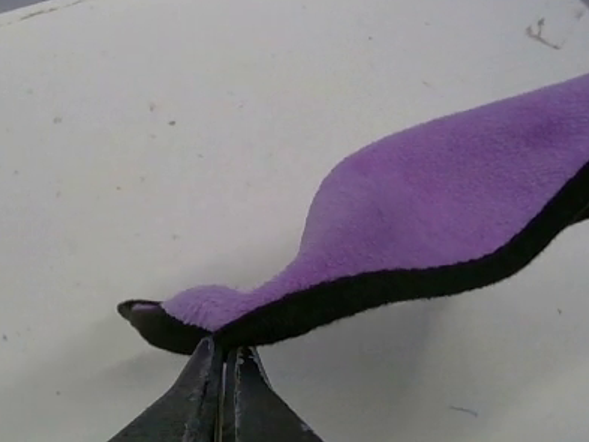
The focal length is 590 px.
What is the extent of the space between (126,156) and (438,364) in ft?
1.089

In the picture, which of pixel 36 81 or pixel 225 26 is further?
pixel 225 26

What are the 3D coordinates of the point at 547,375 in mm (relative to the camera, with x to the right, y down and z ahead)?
(212, 130, 493)

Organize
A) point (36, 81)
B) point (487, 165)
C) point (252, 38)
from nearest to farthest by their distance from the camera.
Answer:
point (487, 165)
point (36, 81)
point (252, 38)

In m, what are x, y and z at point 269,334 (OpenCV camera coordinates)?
(-0.006, 0.028, 0.140)

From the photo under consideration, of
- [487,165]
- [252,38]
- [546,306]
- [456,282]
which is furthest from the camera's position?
[252,38]

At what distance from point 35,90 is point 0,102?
34mm

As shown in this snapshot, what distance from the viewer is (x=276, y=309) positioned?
0.142 m

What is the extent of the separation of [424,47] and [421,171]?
508 mm

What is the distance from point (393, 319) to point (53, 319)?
0.918ft

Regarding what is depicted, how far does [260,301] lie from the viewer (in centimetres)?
14.3

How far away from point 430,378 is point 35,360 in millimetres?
315

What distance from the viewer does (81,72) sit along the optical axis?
0.579 metres

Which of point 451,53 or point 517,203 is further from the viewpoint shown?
point 451,53

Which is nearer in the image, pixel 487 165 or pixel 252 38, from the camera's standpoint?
pixel 487 165

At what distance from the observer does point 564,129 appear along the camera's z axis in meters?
0.186

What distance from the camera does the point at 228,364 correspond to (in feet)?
0.389

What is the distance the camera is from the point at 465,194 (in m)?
0.186

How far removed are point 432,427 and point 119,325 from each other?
0.261 meters

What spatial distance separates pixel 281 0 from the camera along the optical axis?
66.9 centimetres

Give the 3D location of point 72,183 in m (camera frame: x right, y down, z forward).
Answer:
(-0.200, -0.034, 0.516)

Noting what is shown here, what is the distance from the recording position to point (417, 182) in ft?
0.645

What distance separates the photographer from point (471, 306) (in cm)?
51.4
